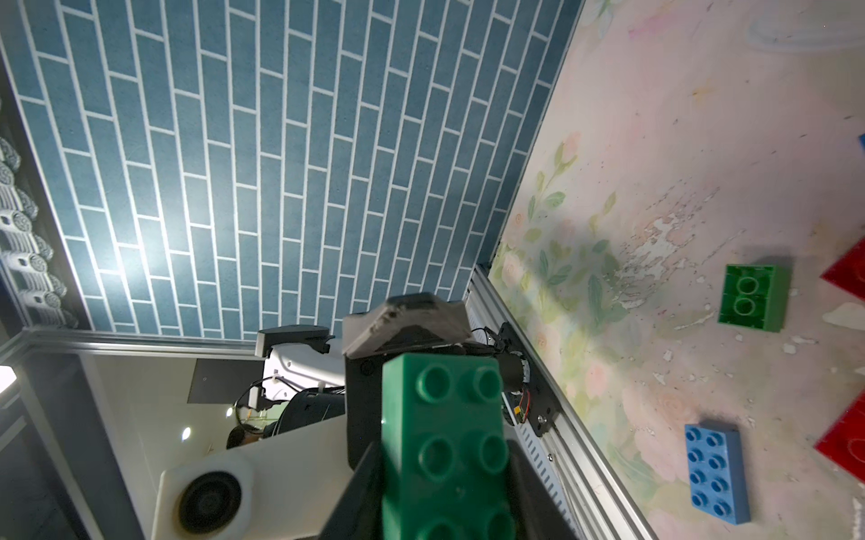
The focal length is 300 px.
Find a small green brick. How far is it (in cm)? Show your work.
Pixel: (753, 303)
Edges: (749, 327), (760, 264)
Span in the image = √((760 - 749)² + (327 - 264)²) = 64 px
Physical span ≈ 4.8 cm
Depth = focal length × physical span / span in the image = 300 × 4.8 / 64 = 22.5 cm
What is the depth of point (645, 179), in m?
0.363
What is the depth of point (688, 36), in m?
0.337
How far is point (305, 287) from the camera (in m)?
0.711
